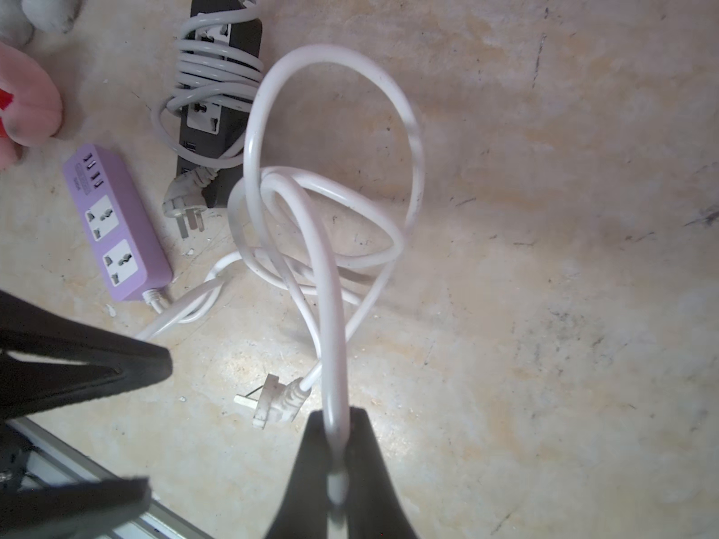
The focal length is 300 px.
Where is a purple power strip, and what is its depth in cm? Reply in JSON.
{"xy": [124, 242], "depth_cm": 30.5}
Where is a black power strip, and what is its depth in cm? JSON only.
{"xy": [208, 144], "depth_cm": 26.9}
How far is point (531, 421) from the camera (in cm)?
24.0
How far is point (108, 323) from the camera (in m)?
0.34
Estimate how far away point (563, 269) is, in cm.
23.8
